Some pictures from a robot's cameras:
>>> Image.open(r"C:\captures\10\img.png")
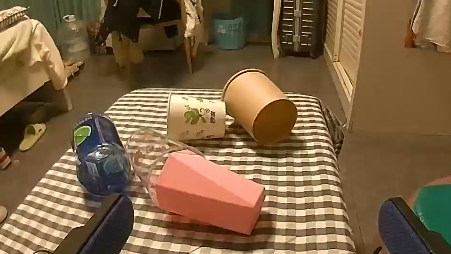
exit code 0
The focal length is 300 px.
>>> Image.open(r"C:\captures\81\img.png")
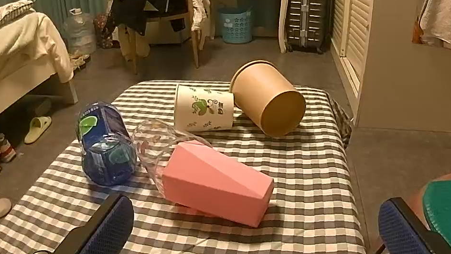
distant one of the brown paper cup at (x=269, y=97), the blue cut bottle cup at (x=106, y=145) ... The brown paper cup
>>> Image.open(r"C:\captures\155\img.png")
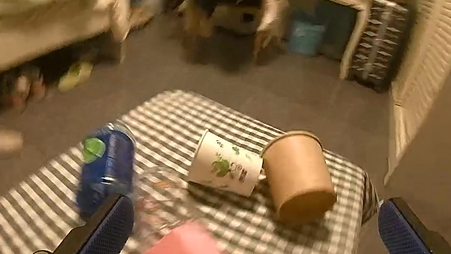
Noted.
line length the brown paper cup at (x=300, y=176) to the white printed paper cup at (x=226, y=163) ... 8.9 centimetres
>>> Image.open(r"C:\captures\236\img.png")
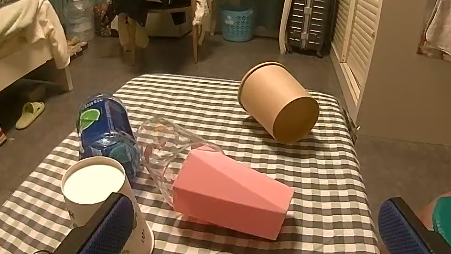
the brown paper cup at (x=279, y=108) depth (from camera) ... 36.0 centimetres
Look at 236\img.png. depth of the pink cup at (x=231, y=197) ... 23.3 centimetres
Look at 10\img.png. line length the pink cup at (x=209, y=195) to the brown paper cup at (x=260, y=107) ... 15.8 centimetres
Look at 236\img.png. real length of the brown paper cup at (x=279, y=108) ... 12.0 centimetres
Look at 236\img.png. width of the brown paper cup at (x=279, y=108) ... 7.6 centimetres
